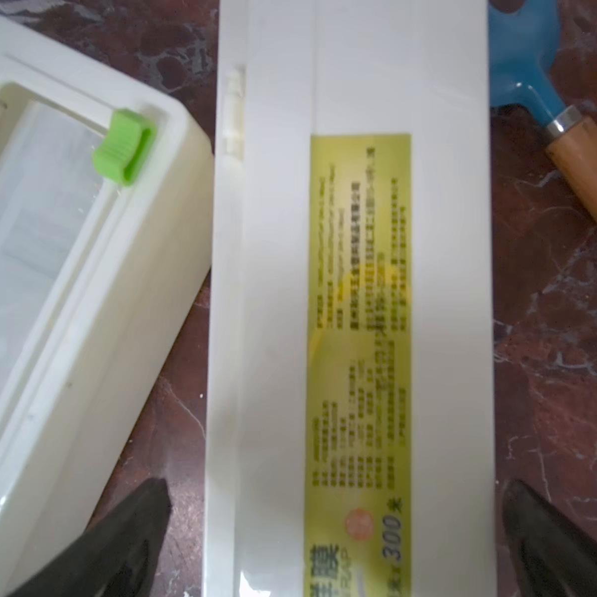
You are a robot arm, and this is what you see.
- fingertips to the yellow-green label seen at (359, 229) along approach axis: 3.4 centimetres
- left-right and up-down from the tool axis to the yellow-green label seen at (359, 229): 0.8 centimetres right / 6.1 centimetres up
